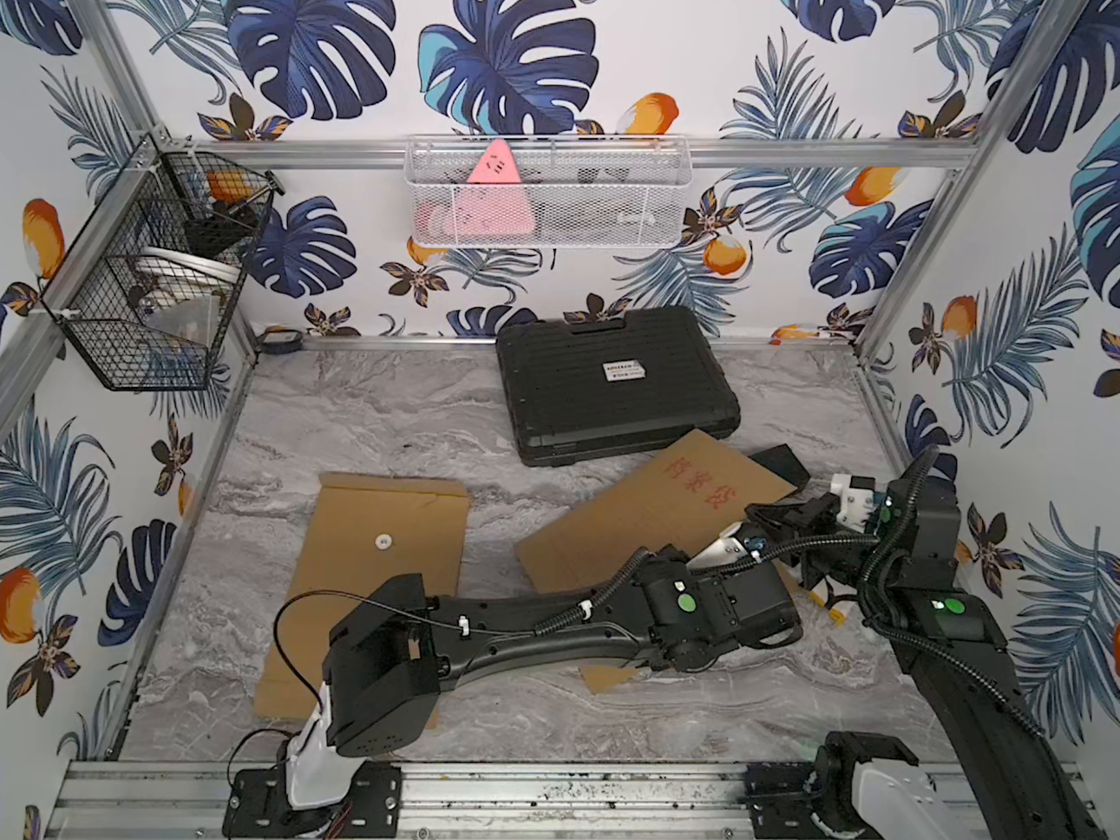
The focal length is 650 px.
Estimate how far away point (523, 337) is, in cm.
115.6
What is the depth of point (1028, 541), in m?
0.868
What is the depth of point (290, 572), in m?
0.946
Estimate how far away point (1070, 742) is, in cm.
80.0
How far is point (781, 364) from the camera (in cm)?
122.0
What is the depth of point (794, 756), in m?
0.798
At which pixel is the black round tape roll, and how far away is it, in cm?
(275, 340), 123.8 cm
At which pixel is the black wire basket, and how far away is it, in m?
(193, 224), 0.992 m
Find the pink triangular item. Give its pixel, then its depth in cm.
(494, 195), 93.8 cm
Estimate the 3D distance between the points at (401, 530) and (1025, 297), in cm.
93.6
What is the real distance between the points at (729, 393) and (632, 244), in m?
0.310
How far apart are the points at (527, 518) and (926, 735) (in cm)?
58.8
